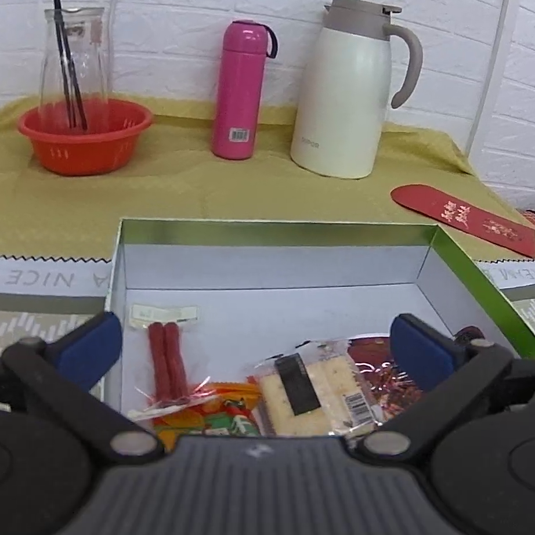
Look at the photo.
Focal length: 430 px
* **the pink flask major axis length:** 7.8 inches
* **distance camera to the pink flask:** 22.0 inches
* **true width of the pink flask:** 2.4 inches
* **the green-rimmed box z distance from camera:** 14.2 inches
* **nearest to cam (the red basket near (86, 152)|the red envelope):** The red basket
